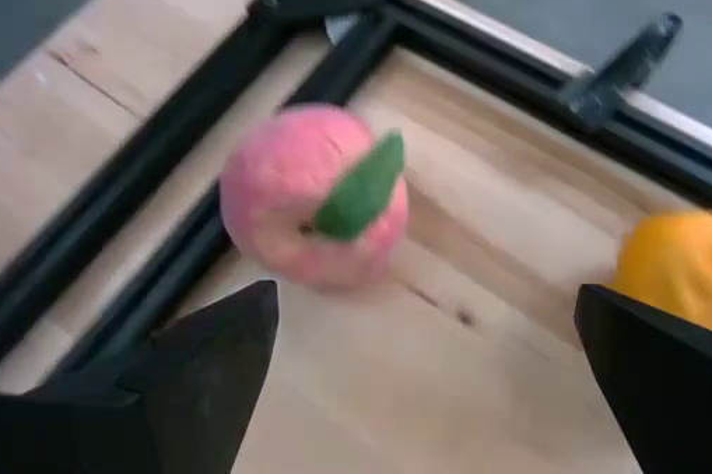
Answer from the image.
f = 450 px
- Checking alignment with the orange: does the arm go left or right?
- right
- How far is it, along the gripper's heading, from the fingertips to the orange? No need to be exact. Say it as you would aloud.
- seventy-two millimetres
